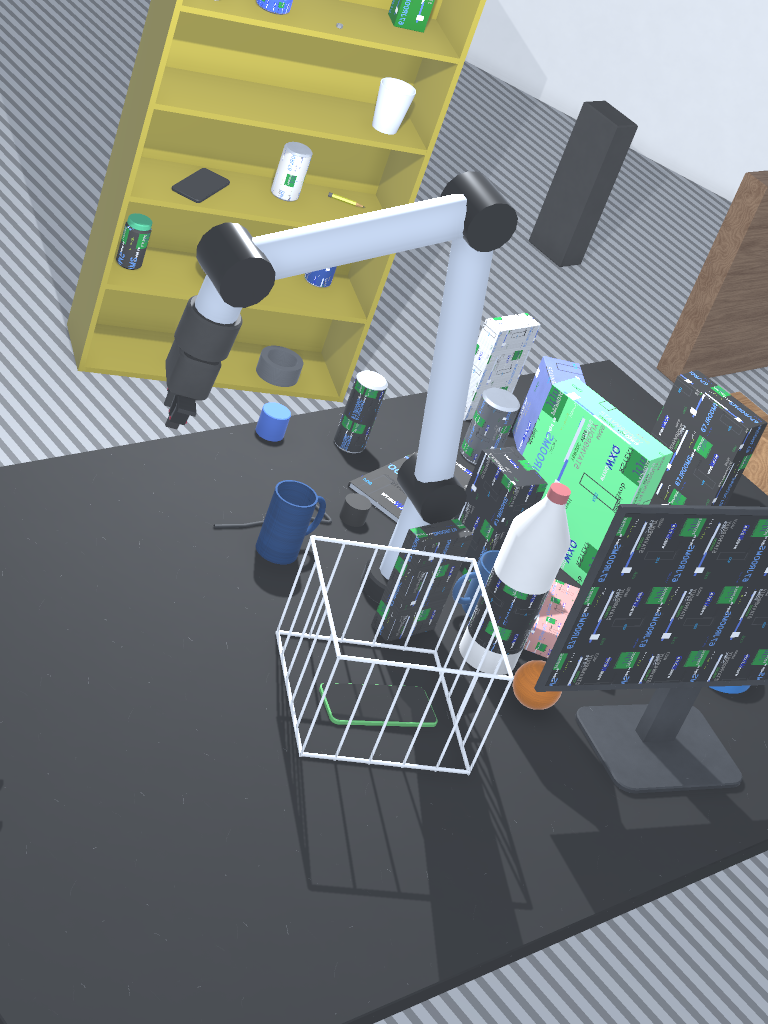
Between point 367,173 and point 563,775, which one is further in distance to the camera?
point 367,173

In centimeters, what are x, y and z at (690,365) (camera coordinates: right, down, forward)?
(83.2, -39.8, 553.1)

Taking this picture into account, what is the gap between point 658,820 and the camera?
111.20 inches

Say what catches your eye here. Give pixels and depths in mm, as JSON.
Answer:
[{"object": "bottle", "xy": [520, 581], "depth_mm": 2877}]

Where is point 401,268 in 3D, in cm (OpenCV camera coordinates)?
(4.8, -67.0, 560.1)

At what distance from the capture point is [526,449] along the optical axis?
127.69 inches

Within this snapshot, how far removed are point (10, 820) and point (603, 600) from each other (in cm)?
81.7

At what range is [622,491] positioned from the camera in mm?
3129

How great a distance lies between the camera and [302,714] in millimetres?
2723

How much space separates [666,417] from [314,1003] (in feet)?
4.735

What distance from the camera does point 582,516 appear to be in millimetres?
3195

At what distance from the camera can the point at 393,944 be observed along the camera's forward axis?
8.139 feet

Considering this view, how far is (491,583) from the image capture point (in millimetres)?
2915

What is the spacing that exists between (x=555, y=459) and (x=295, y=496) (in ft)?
1.450

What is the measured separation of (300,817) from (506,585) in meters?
0.490

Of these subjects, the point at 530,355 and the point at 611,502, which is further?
the point at 530,355

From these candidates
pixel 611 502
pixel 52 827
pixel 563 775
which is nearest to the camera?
pixel 52 827

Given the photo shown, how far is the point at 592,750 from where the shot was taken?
2904 millimetres
